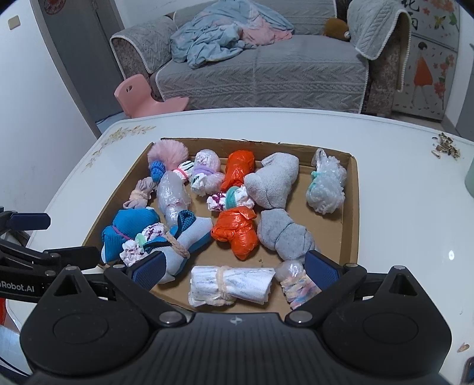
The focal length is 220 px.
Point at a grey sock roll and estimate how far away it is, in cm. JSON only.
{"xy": [277, 232], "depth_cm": 20.1}
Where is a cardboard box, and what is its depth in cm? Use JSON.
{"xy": [334, 232], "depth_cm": 21.6}
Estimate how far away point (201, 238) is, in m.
0.219
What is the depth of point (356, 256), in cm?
17.2
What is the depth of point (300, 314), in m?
0.060
